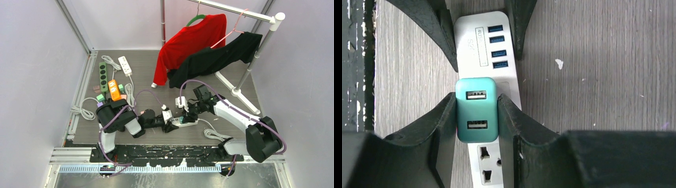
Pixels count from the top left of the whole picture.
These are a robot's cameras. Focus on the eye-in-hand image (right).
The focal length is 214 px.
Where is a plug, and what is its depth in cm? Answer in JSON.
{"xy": [476, 108], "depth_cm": 13.0}
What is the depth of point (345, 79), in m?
0.23
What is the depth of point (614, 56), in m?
0.20
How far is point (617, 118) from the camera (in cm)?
20.2
